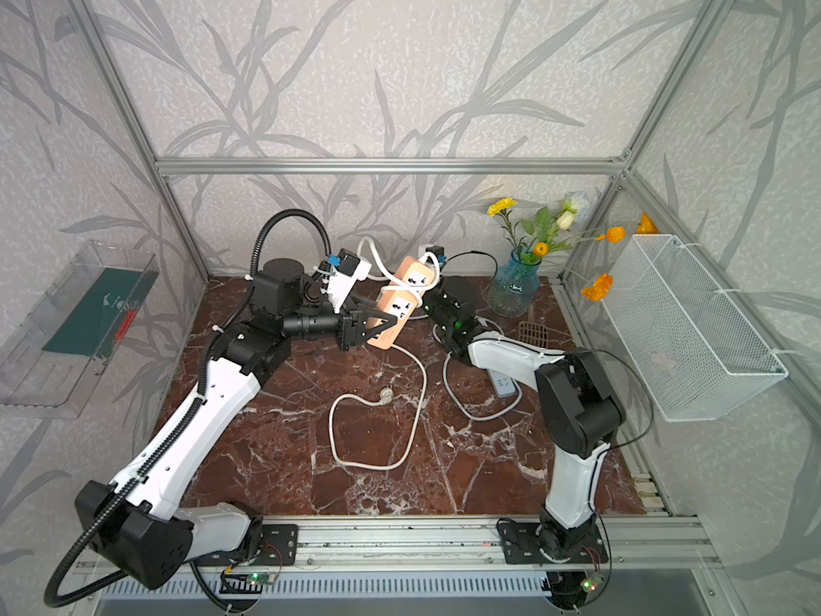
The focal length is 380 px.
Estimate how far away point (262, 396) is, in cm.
96.3
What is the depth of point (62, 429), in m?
0.703
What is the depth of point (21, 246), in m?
0.620
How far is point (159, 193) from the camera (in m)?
0.990
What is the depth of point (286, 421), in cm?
92.2
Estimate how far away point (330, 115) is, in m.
0.888
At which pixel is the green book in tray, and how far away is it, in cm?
(96, 323), 68.6 cm
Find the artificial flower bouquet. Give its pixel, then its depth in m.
(534, 241), 1.018 m
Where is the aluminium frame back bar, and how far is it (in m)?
(593, 167), 0.962 m
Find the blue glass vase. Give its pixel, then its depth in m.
(514, 287), 1.048 m
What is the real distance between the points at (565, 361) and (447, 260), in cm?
30.0
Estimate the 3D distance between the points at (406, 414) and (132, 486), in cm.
64.2
